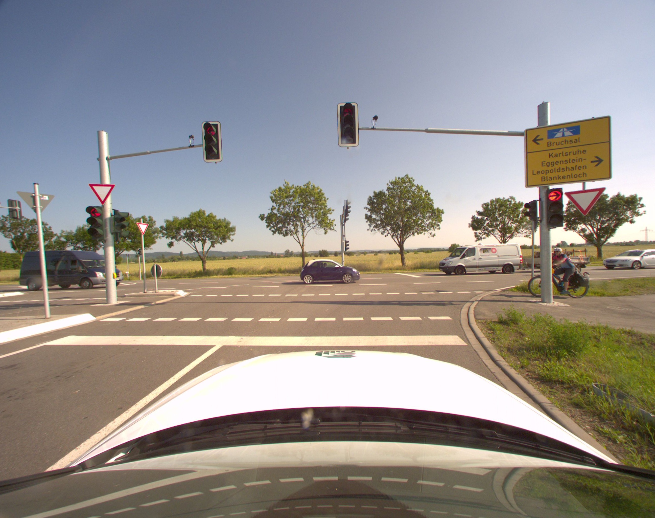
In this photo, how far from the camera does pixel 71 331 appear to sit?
530 centimetres

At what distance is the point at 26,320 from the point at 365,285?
11797 mm

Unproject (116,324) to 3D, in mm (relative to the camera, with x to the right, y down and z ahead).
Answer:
(-5167, 1578, 5875)

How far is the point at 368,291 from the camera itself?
415 inches

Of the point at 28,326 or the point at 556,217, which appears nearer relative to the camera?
the point at 28,326

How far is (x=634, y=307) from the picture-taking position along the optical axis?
6939mm

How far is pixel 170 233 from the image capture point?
31854 mm

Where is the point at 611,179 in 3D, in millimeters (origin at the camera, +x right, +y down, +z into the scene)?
(7892, -2183, 6921)

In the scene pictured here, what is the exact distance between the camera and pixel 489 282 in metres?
13.1

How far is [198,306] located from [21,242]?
169ft

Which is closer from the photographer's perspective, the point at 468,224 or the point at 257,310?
the point at 257,310

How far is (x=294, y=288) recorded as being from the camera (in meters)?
12.2

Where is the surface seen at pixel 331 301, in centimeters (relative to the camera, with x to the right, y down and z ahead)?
(-4, 148, 841)

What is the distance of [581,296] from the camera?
27.5 ft

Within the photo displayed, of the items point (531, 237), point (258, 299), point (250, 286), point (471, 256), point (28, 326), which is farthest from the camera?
point (531, 237)

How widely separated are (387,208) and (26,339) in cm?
3103

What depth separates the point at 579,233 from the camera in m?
36.0

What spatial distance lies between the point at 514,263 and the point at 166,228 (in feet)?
125

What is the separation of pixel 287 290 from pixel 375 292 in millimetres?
4163

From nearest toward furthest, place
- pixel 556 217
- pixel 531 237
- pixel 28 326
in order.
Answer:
pixel 28 326, pixel 531 237, pixel 556 217

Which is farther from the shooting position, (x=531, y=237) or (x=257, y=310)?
(x=531, y=237)

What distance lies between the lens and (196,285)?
1598 cm

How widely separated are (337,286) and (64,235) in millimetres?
44797
